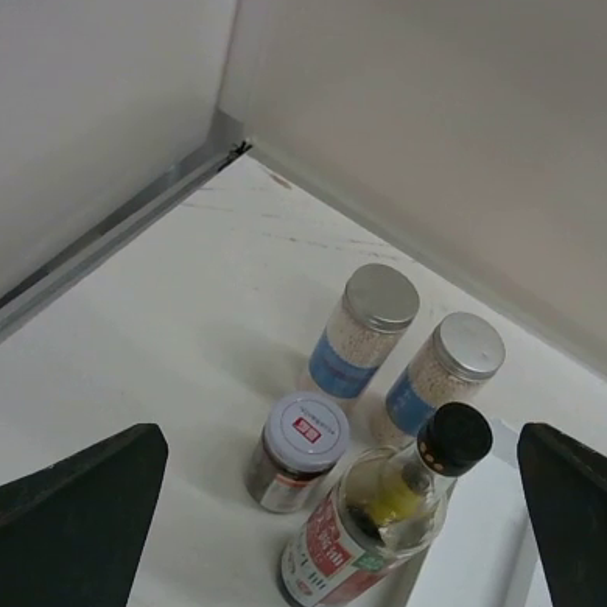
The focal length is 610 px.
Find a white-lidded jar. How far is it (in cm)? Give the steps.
Pixel: (375, 312)
Endpoints: (329, 319), (391, 350)
Size in pixels = √((391 − 329)² + (350 − 319)²) = 69 px
Real size ≈ 5.5 cm
Distance from the camera = focal length × real size ÷ size in pixels = 610 × 5.5 ÷ 69 = 48.6 cm
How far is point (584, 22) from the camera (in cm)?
52.3
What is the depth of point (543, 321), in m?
0.746
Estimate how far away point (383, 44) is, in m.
0.614
